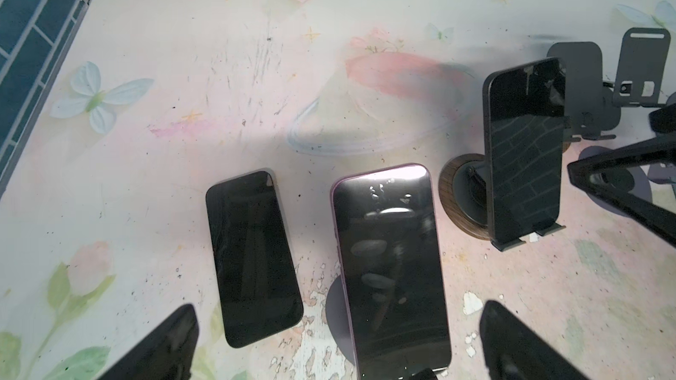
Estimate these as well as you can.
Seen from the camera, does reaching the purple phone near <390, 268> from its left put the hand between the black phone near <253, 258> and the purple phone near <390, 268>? Yes
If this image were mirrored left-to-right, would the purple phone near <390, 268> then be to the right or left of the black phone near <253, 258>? Left
